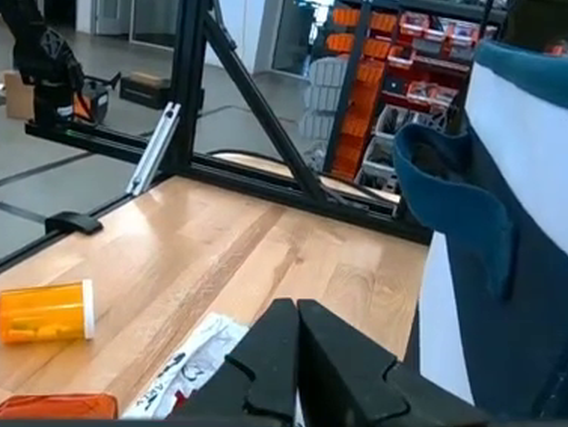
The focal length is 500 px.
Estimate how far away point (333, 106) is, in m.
2.411
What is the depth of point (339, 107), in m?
2.342
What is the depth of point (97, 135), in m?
0.781
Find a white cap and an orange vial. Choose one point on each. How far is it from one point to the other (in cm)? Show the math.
White cap: pixel (86, 282), depth ≈ 38.0 cm
Orange vial: pixel (47, 314), depth ≈ 36.3 cm
Difference across the image ≈ 3.2 cm
Depth difference = 38.0 − 36.3 = 1.7 cm
Total distance = √(difference across the image² + depth difference²) = √(3.2² + 1.7²) = 3.6 cm
